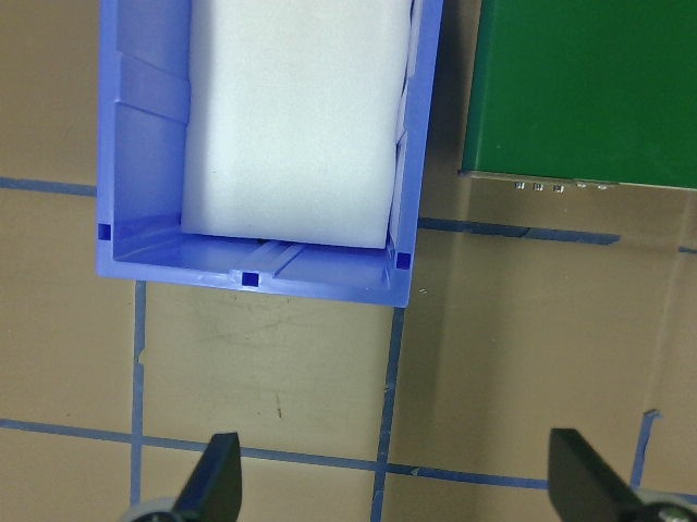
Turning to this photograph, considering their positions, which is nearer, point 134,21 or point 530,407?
point 134,21

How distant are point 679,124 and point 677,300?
17.5 cm

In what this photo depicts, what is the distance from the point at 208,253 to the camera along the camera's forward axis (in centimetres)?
38.2

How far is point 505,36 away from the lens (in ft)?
1.146

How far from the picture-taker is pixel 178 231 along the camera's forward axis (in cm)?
42.0

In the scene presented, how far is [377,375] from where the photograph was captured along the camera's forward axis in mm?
478

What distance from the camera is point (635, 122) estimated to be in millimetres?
352

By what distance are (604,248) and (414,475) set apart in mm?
279

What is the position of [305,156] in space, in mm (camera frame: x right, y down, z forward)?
(-39, -86, 411)

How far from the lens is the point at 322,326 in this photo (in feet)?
1.552

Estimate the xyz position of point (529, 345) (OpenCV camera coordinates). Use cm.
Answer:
(16.3, 7.7, 46.4)

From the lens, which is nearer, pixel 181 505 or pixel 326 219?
pixel 181 505

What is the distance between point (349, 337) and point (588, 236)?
23.3cm

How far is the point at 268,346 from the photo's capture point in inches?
18.89

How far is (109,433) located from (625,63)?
557mm

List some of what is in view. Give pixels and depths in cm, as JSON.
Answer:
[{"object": "bin", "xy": [142, 163], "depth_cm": 35.4}]

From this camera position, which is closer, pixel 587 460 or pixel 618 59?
pixel 587 460

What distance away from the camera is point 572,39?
0.346 meters
